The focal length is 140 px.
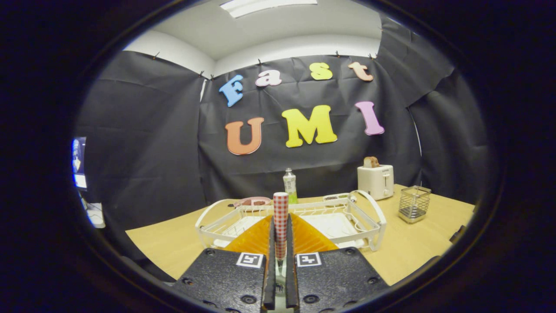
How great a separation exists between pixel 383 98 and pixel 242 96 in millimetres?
1183

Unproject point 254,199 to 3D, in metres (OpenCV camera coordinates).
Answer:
(-0.163, 0.262, 0.788)

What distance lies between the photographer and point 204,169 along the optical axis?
0.983m

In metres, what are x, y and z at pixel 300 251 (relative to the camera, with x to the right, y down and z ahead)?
(0.012, 0.070, 0.074)

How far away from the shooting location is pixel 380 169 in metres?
0.493

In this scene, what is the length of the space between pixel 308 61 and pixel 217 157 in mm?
1257

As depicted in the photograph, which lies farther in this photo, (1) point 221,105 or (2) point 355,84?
(1) point 221,105

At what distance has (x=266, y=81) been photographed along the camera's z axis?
3.288 feet

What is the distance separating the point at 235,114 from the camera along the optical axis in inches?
40.34

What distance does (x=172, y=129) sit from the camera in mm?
771

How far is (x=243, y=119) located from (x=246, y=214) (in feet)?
2.606

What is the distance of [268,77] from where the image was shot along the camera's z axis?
1.004 meters

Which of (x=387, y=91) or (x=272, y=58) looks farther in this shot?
(x=272, y=58)

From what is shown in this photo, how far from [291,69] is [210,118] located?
2.853 feet

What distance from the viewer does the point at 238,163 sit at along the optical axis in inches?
38.40

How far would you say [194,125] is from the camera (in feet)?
3.236

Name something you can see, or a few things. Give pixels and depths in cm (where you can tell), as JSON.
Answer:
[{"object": "wire mesh basket", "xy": [414, 204]}, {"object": "white toaster", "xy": [376, 181], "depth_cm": 49.9}, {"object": "small dish", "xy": [336, 197]}, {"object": "white wire dish rack", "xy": [374, 219]}, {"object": "bread slice", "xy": [371, 162], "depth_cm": 59.5}, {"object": "pink plate", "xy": [253, 200]}]
